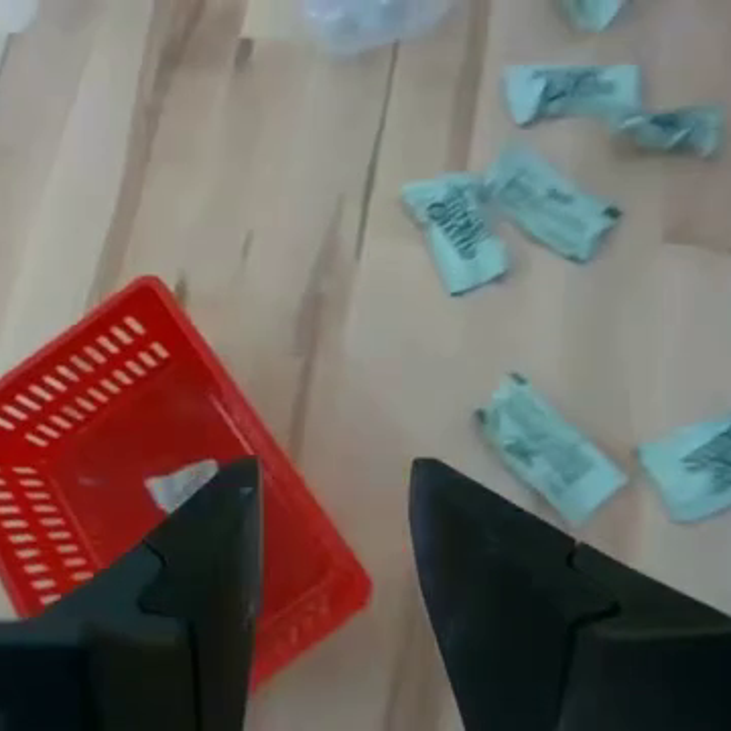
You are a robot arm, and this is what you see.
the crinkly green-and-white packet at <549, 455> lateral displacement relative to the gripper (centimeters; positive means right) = 10
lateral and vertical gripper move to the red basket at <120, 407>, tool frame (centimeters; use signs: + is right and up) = (-8, -7)
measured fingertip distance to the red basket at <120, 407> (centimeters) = 22
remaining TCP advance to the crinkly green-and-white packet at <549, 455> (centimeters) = 15
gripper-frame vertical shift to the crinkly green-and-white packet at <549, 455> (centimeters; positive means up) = -7
